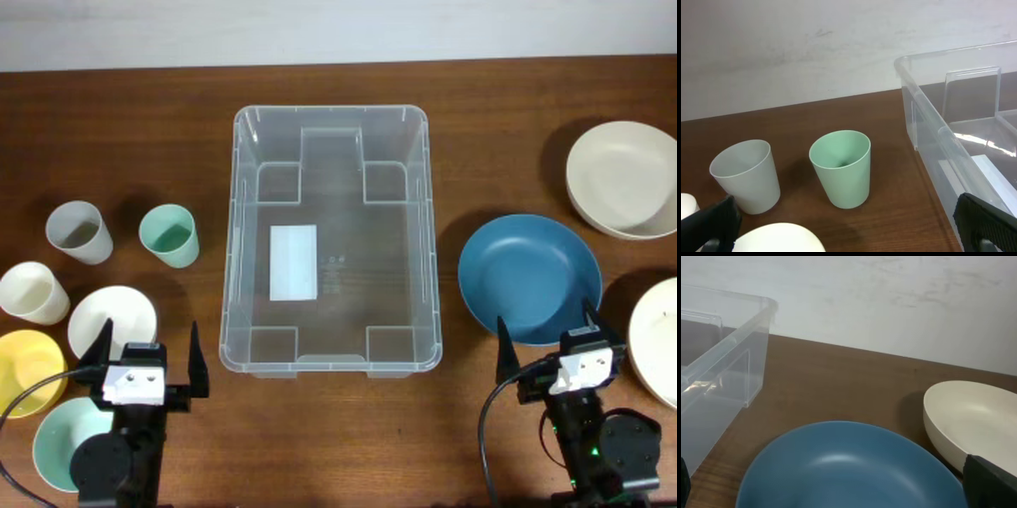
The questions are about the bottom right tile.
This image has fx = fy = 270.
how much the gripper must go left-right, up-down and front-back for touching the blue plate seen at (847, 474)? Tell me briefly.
Estimate: 3.0 centimetres right, 16.2 centimetres down and 16.2 centimetres forward.
